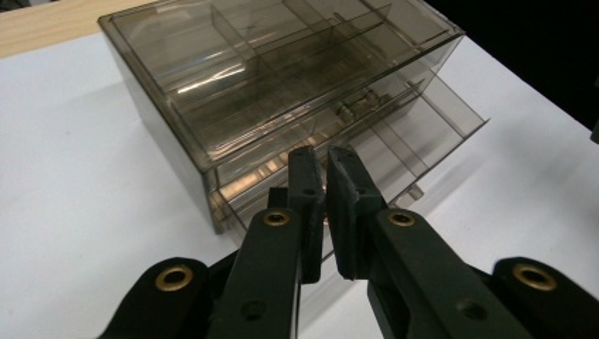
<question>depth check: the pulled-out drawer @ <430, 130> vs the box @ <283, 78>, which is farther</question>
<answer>pulled-out drawer</answer>
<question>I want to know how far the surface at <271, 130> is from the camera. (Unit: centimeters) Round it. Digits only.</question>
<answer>17</answer>
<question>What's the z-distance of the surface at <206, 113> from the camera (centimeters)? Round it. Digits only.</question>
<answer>17</answer>
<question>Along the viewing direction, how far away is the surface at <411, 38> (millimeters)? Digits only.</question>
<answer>257</answer>
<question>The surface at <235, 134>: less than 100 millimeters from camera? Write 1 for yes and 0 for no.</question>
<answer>0</answer>
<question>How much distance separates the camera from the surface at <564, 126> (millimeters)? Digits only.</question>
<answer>360</answer>
